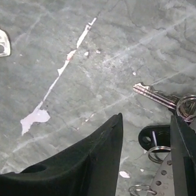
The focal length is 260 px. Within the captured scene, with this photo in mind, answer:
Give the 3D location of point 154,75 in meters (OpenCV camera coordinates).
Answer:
(0.038, -0.015, 0.172)

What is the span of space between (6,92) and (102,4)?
0.11 meters

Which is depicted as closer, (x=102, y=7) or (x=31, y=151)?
(x=102, y=7)

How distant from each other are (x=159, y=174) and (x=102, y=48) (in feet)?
0.33

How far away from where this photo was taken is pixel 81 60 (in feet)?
0.62

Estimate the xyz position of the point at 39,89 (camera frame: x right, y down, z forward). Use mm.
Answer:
(-42, -6, 211)

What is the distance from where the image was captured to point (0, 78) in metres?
0.22

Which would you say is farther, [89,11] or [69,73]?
[69,73]

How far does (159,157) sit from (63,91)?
8.6cm

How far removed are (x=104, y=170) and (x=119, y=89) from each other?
9.2 cm

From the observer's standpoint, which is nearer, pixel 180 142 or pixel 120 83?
pixel 180 142

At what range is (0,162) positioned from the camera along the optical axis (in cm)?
25.2

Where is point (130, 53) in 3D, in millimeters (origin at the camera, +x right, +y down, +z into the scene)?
(22, -30, 173)

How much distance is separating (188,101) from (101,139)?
0.09 m

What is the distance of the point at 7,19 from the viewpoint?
0.20 m

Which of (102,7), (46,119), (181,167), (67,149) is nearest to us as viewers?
(181,167)

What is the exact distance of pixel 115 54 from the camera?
17.8 cm

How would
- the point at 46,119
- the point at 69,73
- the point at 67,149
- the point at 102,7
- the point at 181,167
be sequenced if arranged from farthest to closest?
1. the point at 46,119
2. the point at 69,73
3. the point at 102,7
4. the point at 67,149
5. the point at 181,167

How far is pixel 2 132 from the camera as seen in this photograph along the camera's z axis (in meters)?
0.24

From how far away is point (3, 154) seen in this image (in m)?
0.25

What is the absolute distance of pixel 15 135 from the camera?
0.23 m

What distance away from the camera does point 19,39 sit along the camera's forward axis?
8.02 inches
